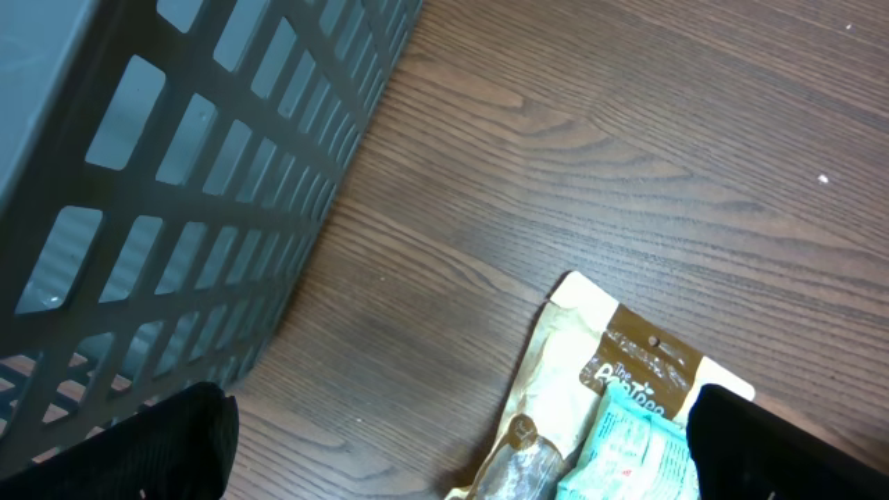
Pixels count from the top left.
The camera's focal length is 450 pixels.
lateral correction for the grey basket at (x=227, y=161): Left.
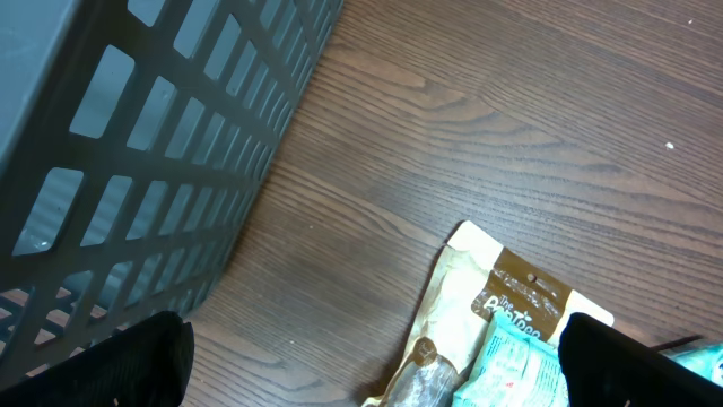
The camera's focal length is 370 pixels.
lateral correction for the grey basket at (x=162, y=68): Left.
